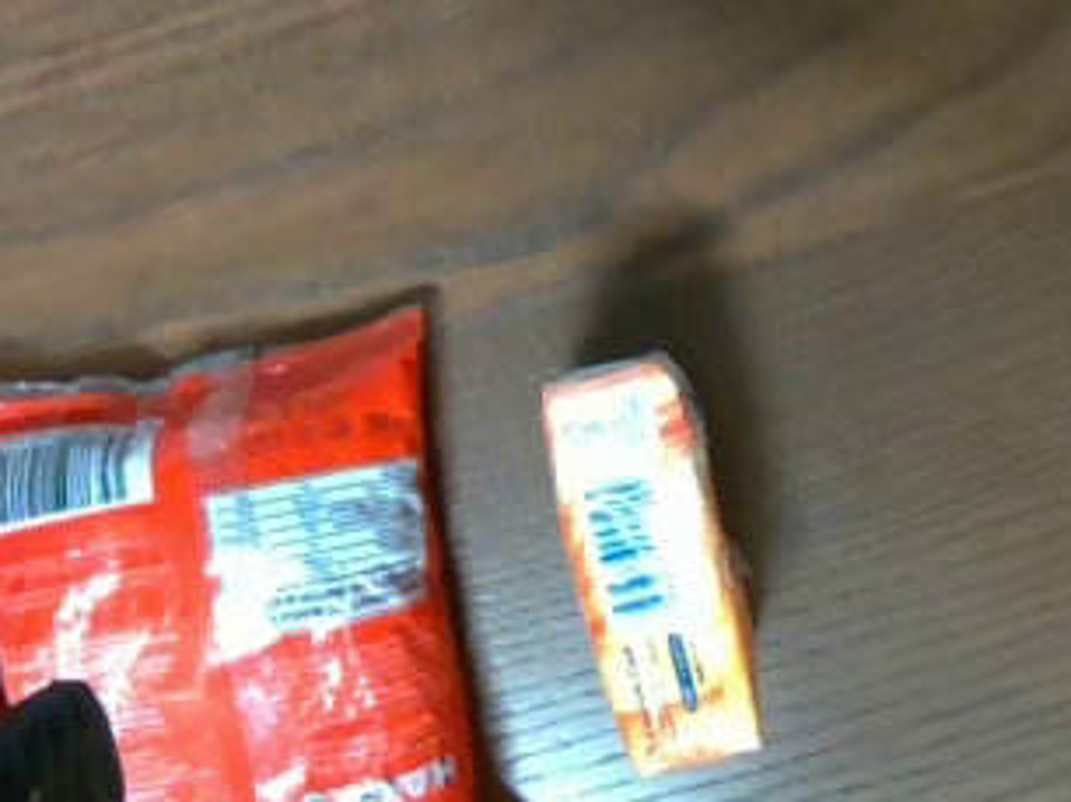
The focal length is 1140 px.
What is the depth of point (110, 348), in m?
0.263
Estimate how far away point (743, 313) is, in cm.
25.7
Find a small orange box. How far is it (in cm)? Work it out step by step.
Pixel: (642, 527)
Opposite edges: (602, 369), (705, 762)
Size in pixels = √((705 − 602)² + (762 − 369)²) = 406 px
Real size ≈ 7.6 cm
Distance from the camera = focal length × real size / size in pixels = 1140 × 7.6 / 406 = 21.3 cm
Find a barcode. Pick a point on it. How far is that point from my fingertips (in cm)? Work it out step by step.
Where the fingertips would meet: at (655, 763), depth ≈ 9.5 cm
Barcode: at (50, 474), depth ≈ 23.7 cm
Ahead = object depth − fingertip depth = 23.7 − 9.5 = 14.2 cm
Right of the fingertips ≈ -12.7 cm
Down from the fingertips ≈ -0.8 cm
Distance = √(ahead² + right² + down²) = √(14.2² + (-12.7)² + (-0.8)²) = 19.1 cm
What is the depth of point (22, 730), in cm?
8.4
